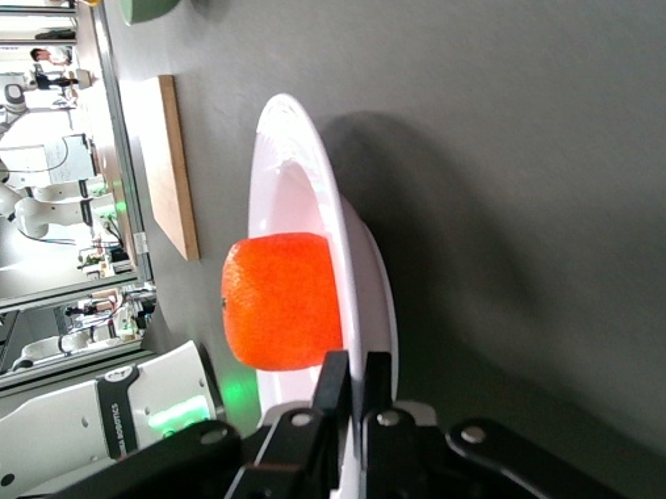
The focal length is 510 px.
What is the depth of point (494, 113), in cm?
15.7
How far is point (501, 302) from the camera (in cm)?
16.9
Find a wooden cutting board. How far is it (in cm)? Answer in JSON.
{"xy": [162, 147], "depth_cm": 68.6}
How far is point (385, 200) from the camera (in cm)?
22.3
